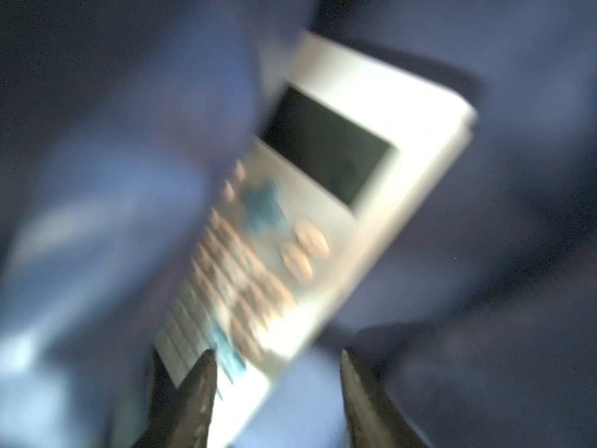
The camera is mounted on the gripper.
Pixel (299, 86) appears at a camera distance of 10 cm.
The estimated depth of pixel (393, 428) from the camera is 6 cm.
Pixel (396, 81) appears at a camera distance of 8 cm.
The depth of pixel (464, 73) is 8 cm.
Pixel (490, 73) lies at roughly 8 cm from the camera.
